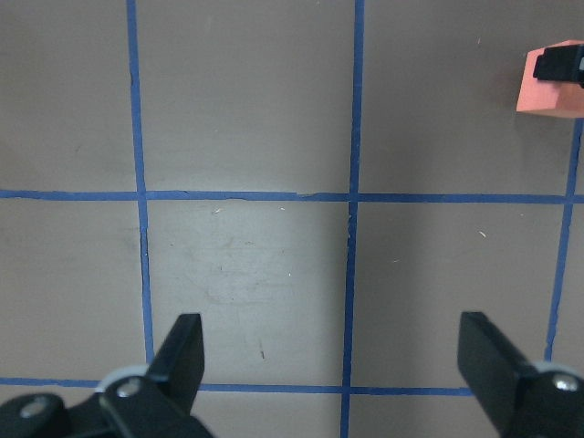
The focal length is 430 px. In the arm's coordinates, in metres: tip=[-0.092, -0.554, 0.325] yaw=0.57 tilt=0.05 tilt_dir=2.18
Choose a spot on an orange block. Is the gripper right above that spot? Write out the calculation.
Orange block: at (540, 98)
Spot straight below the gripper: (317, 205)
Gap right in the image ≈ 0.213 m
Gap up in the image ≈ 0.108 m
Image right, in the arm's axes = (cos(yaw), sin(yaw)) = (cos(0.57), sin(0.57)) = (0.842, 0.540)
Image up, in the arm's axes = (-sin(yaw), cos(yaw)) = (-0.540, 0.842)
Move = gap right × image right + gap up × image up = 0.213 × (0.842, 0.540) + 0.108 × (-0.540, 0.842) = (0.121, 0.206) m
Target = tip + move = (-0.092, -0.554) + (0.121, 0.206) = (0.029, -0.348) m
Length of the move = √(0.121² + 0.206²) = 0.239 m
Lined up (within 0.02 m)? 0.239 ≥ 0.02, so no
